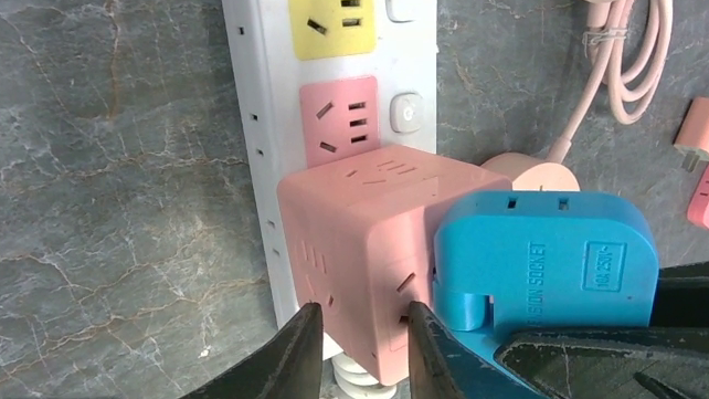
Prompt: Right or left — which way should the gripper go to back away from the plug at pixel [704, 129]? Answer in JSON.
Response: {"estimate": "left"}

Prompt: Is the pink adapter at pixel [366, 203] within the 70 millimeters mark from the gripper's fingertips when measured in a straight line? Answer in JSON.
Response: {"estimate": true}

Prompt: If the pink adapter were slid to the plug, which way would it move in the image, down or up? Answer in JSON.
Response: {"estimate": "up"}

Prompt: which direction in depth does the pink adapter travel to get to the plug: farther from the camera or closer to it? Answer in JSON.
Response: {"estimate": "farther"}

